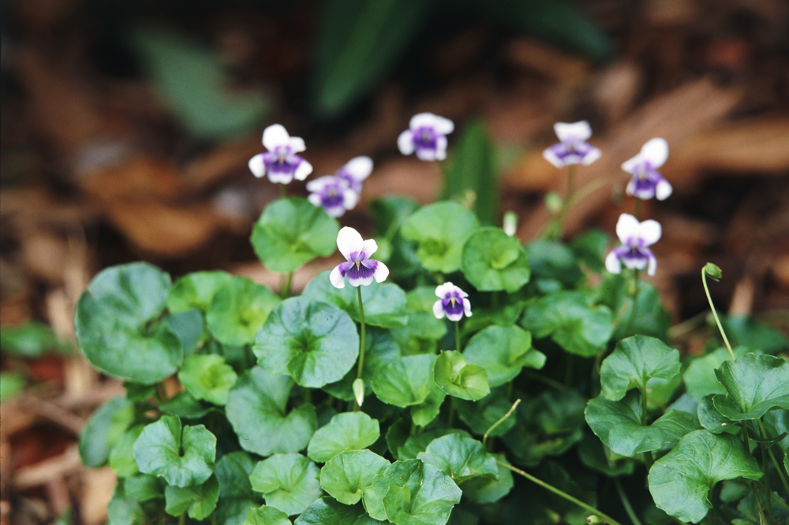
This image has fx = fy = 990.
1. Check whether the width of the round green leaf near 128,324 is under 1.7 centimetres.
No
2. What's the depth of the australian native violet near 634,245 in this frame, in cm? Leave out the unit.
28.1
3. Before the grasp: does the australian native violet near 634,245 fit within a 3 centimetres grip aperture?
Yes
